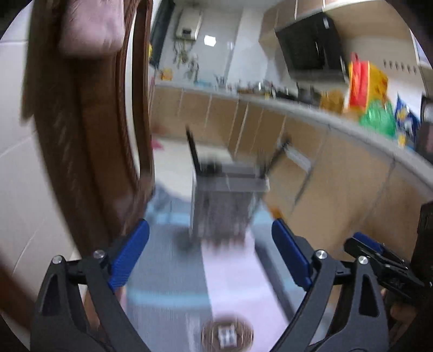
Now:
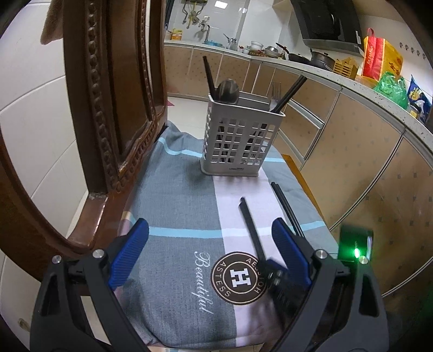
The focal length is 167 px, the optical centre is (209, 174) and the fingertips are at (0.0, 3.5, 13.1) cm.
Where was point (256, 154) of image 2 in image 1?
[241, 221]
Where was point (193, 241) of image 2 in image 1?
[183, 307]
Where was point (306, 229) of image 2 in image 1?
[290, 290]
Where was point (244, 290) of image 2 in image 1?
[230, 350]
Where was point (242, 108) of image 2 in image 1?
[226, 184]
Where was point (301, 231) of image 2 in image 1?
[286, 291]
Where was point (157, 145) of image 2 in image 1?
[146, 215]
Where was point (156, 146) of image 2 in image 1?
[145, 215]
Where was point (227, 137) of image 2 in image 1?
[212, 210]
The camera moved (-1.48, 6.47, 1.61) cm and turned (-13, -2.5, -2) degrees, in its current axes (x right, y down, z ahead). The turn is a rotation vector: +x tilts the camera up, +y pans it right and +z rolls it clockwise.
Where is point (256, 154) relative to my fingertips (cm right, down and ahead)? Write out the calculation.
In image 1: (241, 221)
Lens distortion: too large to triangulate
Estimated depth ≈ 33.4 cm
Right of the camera ≈ 9.6 cm
Down from the camera ≈ -4.2 cm
Offset = (right, down, depth) - fingertips = (9.6, -4.2, 33.4) - (0.0, 3.5, 13.1) = (9.6, -7.7, 20.3) cm
Would closing now pinch that exact spot? no
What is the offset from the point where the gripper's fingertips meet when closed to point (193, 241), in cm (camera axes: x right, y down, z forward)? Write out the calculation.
In image 1: (183, 307)
Lens distortion: too large to triangulate
Estimated depth ≈ 23.1 cm
Right of the camera ≈ -2.4 cm
Down from the camera ≈ 9.8 cm
Offset = (right, down, depth) - fingertips = (-2.4, 9.8, 23.1) - (0.0, 3.5, 13.1) = (-2.4, 6.3, 10.0) cm
Would closing now pinch that exact spot? no
